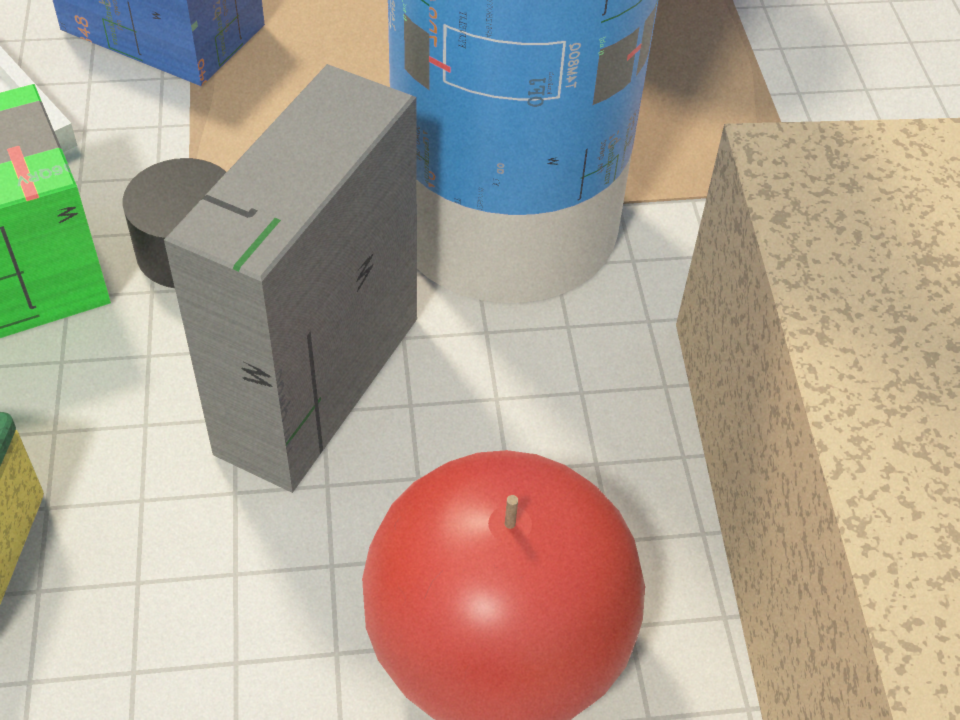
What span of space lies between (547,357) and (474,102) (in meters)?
0.089

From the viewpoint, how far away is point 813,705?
11.45 inches

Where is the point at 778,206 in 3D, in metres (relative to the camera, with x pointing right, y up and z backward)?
(0.075, 0.039, -0.327)

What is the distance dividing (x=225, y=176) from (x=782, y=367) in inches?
5.56

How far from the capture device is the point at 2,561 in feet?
1.118

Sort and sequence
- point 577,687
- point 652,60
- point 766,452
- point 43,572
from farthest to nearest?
1. point 652,60
2. point 43,572
3. point 766,452
4. point 577,687

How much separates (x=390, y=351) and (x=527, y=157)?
0.075m

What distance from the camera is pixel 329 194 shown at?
31.5cm

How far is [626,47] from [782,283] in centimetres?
8.3

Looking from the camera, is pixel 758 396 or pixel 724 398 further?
pixel 724 398

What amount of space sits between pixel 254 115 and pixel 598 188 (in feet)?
0.473

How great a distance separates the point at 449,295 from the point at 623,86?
93mm

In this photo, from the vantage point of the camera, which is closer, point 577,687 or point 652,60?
point 577,687

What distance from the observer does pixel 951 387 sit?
0.961ft

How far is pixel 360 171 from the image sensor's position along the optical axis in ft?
1.065

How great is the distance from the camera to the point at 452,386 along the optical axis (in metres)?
0.395

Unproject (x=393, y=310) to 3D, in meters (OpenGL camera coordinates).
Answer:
(-0.026, 0.015, -0.387)

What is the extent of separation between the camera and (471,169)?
372mm

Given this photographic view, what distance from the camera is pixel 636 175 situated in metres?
0.453

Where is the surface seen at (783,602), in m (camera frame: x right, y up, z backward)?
(0.072, -0.058, -0.310)

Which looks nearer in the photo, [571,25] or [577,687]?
[577,687]

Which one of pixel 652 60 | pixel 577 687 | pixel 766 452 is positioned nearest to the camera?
pixel 577 687

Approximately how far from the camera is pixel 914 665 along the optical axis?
251 mm
